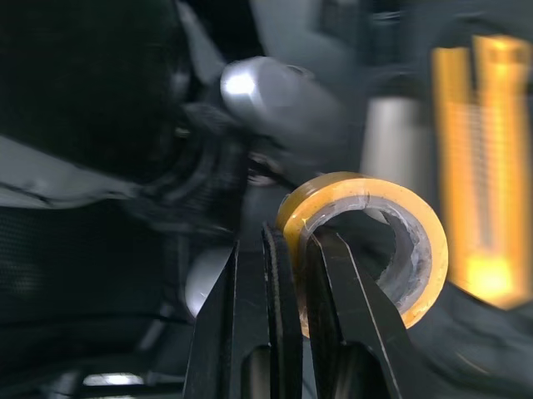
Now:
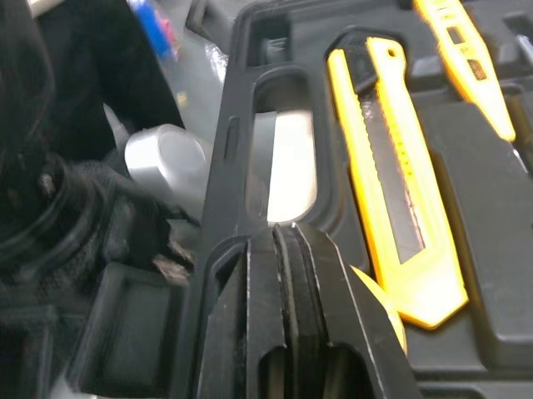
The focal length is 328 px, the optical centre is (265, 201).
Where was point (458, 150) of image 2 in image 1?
out of view
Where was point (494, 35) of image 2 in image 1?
out of view
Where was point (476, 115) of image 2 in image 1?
out of view
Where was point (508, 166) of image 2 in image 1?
out of view
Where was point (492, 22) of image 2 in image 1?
out of view
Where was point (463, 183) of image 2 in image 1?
out of view
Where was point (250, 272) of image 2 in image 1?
on the gripper
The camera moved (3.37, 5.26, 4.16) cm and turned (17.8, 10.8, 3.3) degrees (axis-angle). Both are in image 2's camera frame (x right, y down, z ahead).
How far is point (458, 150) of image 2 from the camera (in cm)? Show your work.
Match in image 1: out of view, so can't triangulate
Estimated depth ~ 11.1 cm
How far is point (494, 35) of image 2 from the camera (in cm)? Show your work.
Match in image 1: out of view, so can't triangulate
Estimated depth ~ 14.3 cm
